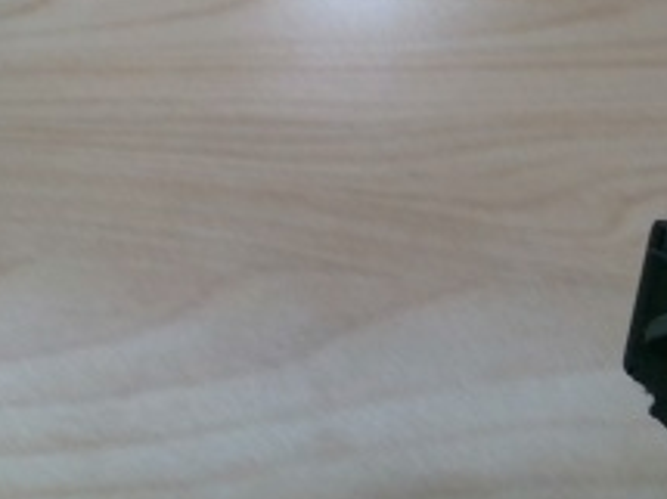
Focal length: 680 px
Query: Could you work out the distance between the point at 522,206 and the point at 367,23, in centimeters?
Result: About 7.4 cm.
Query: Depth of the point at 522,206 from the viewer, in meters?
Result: Its depth is about 0.176 m.
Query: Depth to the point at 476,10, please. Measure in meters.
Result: 0.209 m, roughly.
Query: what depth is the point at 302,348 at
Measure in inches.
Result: It's about 6.1 in away.
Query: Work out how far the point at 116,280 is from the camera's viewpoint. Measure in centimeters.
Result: The depth is 15.9 cm.
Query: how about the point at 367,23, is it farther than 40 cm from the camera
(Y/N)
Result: N
